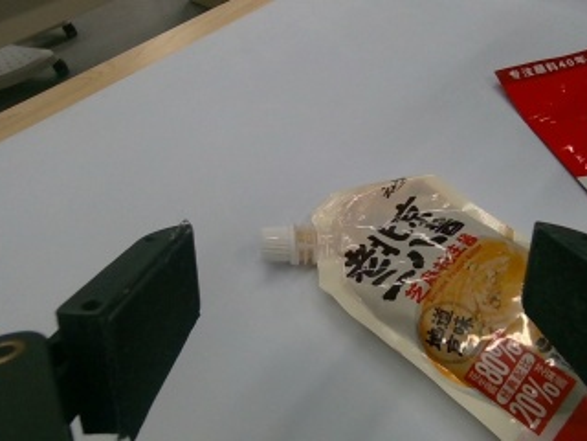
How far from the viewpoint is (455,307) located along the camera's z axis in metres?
0.158

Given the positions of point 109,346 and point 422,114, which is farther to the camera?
point 422,114

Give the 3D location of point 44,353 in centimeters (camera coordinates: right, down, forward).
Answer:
(-3.8, 2.1, 6.4)

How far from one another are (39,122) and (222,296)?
231mm

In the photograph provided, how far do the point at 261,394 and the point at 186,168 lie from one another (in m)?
0.153

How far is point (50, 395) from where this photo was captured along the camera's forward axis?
2.16 inches

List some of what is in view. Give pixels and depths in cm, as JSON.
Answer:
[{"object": "pouch", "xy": [428, 283], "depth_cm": 16.9}]

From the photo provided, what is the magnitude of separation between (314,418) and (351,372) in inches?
0.92

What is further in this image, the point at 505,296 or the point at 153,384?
the point at 505,296

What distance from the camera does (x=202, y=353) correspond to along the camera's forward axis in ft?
0.597

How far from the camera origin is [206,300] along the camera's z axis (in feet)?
0.652

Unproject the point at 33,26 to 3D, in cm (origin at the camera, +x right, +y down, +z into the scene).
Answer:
(-72.0, -53.9, 114.6)

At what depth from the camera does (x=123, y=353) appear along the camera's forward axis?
6.9cm

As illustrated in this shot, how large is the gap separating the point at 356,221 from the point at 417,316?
2.42 inches

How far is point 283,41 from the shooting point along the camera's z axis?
34.9 centimetres

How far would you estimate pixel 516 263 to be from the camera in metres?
0.166

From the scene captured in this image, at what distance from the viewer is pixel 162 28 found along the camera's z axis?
1753 millimetres

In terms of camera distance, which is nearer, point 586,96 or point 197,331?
point 197,331
